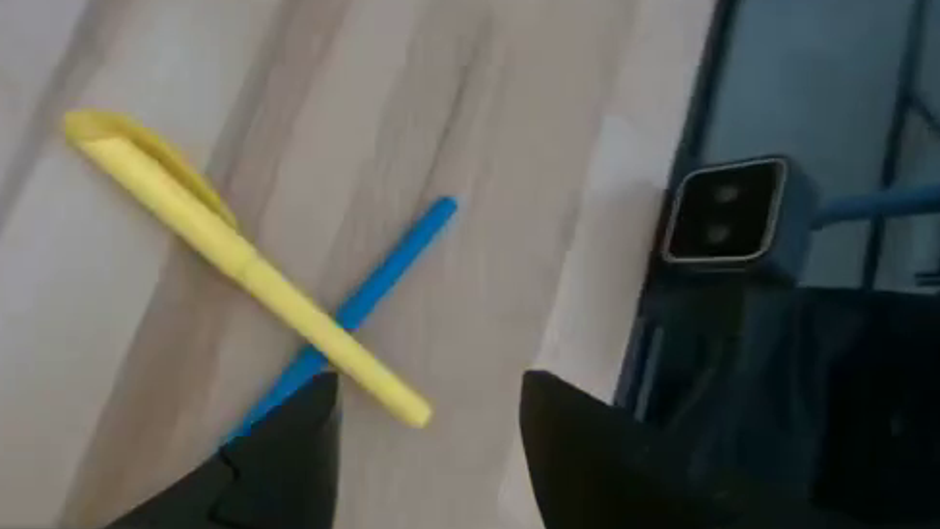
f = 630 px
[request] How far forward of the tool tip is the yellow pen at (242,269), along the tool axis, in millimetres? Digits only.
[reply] 81
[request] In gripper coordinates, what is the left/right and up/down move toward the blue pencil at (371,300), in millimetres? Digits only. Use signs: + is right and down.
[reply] -13, 21
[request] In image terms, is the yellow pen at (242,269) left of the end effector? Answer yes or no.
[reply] yes
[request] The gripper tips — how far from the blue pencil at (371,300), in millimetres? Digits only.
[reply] 110
